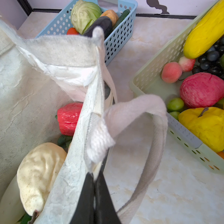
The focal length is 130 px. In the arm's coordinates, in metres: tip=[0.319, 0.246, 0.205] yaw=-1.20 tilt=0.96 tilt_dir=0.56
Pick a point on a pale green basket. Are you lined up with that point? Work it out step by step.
Pale green basket: at (149, 83)
Spot straight below the gripper: (117, 175)
Gap right in the picture: about 0.095 m
Gap up in the picture: about 0.183 m
Picture right, in the arm's axes = (cos(yaw), sin(yaw)) = (cos(-1.20), sin(-1.20)) = (0.362, -0.932)
Picture up, in the arm's axes = (-sin(yaw), cos(yaw)) = (0.932, 0.362)
Move = gap right * picture right + gap up * picture up = 0.095 * (0.362, -0.932) + 0.183 * (0.932, 0.362) = (0.205, -0.022) m
Target = tip + move = (0.319, 0.246) + (0.205, -0.022) = (0.524, 0.224) m
Length of the move = sqrt(0.205^2 + (-0.022)^2) = 0.206 m
Lined up (within 0.02 m)? 0.206 >= 0.02, so no
